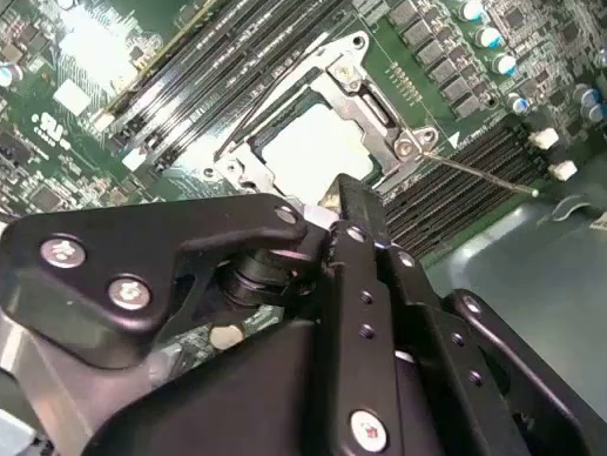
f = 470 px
Q: camera to the cpu located at (311, 146) distance pls
A) 22.3 centimeters
B) 2.4 centimeters
C) 5.0 centimeters
D) 10.6 centimeters
A: A)
Q: Tell me the distance from the viewpoint to the point at (154, 394).
A) 1.7 centimeters
B) 6.4 centimeters
C) 3.3 centimeters
D) 0.9 centimeters
A: B)
Q: What's the depth of the point at (344, 344) in this frame?
A) 7.7 centimeters
B) 15.9 centimeters
A: A)
Q: How far off is the point at (47, 24) from whoever took this picture?
A) 20.5 centimeters
B) 10.9 centimeters
A: A)
Q: Is the point at (291, 246) less than 6.4 centimeters out from the lens?
A) Yes
B) No
A: B)
Q: how far away is the point at (322, 281) from the camera in this shot
A) 6.6 centimeters
B) 25.1 centimeters
C) 16.1 centimeters
D) 10.3 centimeters
A: D)
Q: Need depth of the point at (166, 122) from the camera.
A) 10.7 centimeters
B) 22.2 centimeters
A: B)
Q: please estimate depth for the point at (275, 179)
A) 23.2 centimeters
B) 12.6 centimeters
A: A)
